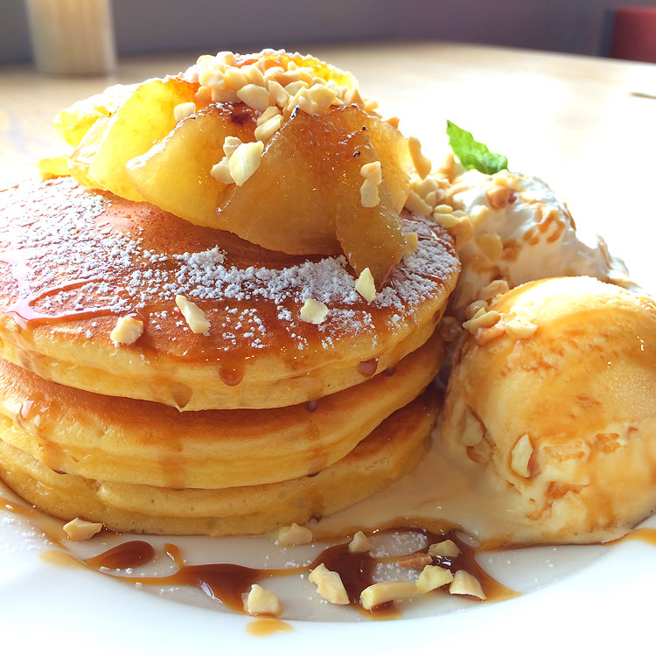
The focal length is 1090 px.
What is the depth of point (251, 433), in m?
0.243
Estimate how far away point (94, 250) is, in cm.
25.0
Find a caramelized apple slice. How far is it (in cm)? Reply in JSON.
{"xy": [310, 182], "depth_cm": 24.6}
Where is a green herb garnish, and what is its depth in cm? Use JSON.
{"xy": [473, 151], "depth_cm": 31.9}
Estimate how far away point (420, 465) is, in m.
0.274
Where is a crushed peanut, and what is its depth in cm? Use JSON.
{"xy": [387, 593], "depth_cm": 23.1}
